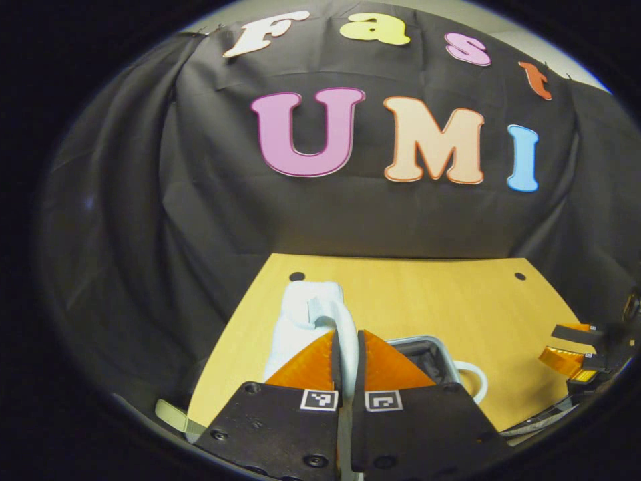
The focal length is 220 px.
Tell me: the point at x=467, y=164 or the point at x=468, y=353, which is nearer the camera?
point at x=468, y=353
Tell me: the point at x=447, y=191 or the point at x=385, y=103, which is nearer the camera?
point at x=385, y=103
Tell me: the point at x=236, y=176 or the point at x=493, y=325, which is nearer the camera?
point at x=493, y=325
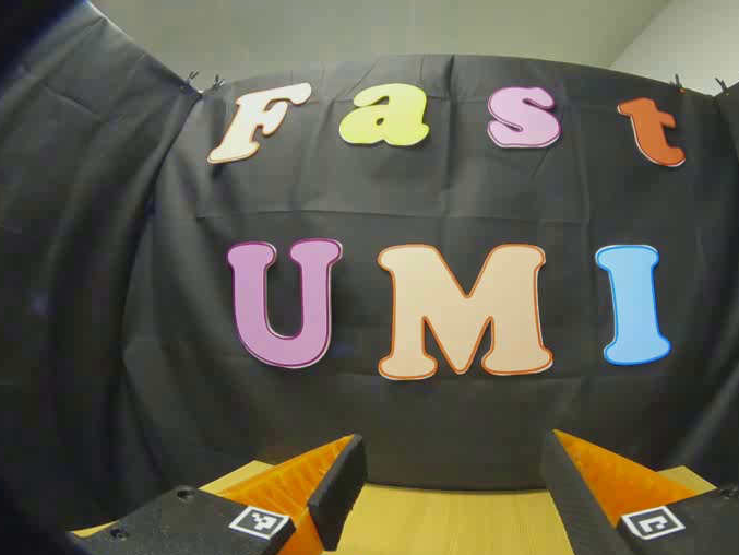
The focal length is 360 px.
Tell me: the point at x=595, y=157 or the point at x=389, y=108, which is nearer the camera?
point at x=595, y=157
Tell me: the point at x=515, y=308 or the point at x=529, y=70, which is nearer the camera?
point at x=515, y=308
